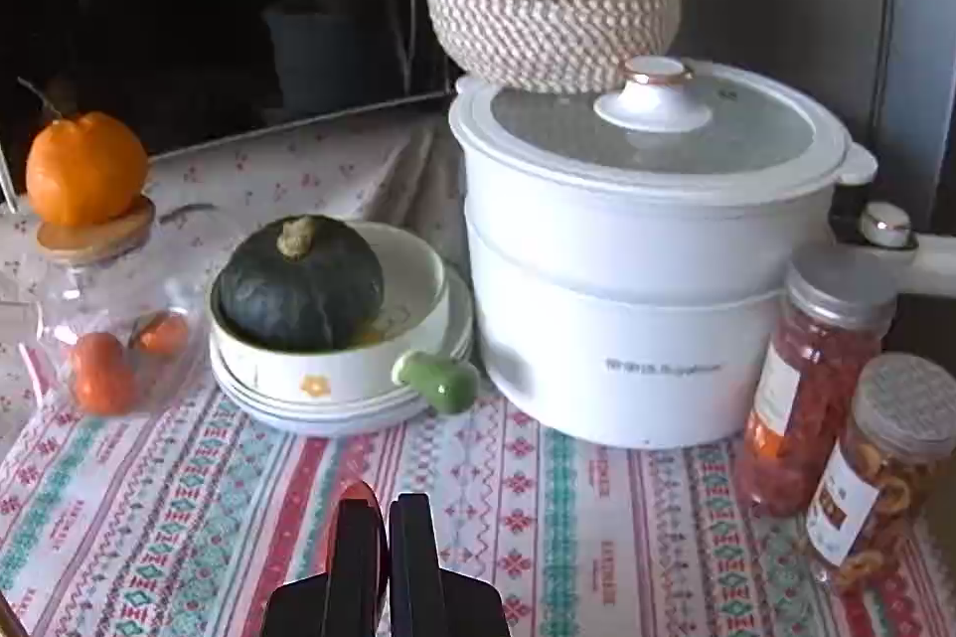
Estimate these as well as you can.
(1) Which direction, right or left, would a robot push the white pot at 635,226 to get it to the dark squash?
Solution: left
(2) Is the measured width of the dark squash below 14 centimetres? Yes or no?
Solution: yes
